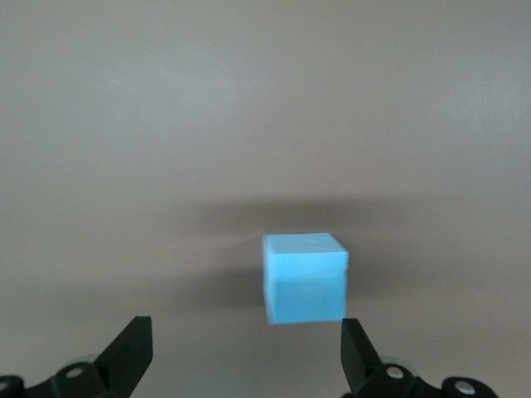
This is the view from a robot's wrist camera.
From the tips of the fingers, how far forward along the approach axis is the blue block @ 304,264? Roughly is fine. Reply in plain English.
The approach depth from the fingertips to the blue block @ 304,264 is about 6 centimeters.

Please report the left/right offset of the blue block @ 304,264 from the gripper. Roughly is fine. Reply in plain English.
To line the gripper up with the blue block @ 304,264, it needs to move 4 centimeters right.

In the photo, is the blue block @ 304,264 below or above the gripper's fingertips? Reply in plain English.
In the photo, the blue block @ 304,264 is above the gripper's fingertips.

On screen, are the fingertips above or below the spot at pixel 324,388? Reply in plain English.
In the 2D image, the fingertips are above the spot at pixel 324,388.

